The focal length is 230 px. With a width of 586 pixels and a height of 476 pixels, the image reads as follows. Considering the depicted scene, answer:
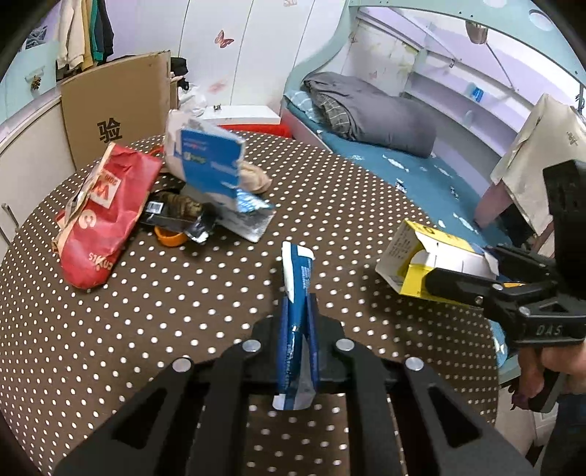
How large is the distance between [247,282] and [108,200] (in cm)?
12.8

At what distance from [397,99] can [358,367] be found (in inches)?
65.64

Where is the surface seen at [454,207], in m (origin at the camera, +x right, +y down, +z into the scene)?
(0.845, -0.193, 0.962)

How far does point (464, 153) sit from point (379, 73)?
0.964 m

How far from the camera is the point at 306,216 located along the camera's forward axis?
8.35 inches

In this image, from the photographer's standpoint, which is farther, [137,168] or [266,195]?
[266,195]

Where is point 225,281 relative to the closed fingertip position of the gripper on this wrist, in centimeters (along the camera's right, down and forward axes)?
(-4.8, -0.8, 2.1)

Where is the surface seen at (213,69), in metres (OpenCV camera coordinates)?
(-0.525, -1.129, 1.051)

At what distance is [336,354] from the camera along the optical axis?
2.98 inches

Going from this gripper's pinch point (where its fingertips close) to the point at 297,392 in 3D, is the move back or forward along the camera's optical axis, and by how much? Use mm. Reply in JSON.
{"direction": "back", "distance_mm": 40}

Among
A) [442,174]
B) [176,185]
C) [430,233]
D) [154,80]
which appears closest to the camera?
[430,233]

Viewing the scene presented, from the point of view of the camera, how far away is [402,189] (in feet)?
2.994

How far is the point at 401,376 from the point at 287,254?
9.3 centimetres

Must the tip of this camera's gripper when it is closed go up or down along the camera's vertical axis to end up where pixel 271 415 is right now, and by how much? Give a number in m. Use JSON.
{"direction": "down", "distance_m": 0.063}

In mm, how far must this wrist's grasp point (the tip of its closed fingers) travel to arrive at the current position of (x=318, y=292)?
36

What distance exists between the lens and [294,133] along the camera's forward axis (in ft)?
4.487

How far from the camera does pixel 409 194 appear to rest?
2.939ft

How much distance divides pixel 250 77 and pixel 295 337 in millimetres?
1634

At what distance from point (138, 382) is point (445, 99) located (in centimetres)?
216.9

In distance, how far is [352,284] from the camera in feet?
0.570

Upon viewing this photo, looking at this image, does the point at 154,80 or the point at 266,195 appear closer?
the point at 266,195

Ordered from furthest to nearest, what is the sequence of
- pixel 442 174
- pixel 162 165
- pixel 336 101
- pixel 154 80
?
1. pixel 442 174
2. pixel 336 101
3. pixel 154 80
4. pixel 162 165

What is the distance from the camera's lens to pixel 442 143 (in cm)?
145.4

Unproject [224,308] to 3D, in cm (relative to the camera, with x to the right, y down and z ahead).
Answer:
(-4.6, 4.2, 13.8)

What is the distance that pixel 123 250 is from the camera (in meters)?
0.143

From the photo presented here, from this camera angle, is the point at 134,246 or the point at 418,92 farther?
the point at 418,92

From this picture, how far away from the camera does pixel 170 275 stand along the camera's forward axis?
5.62 inches
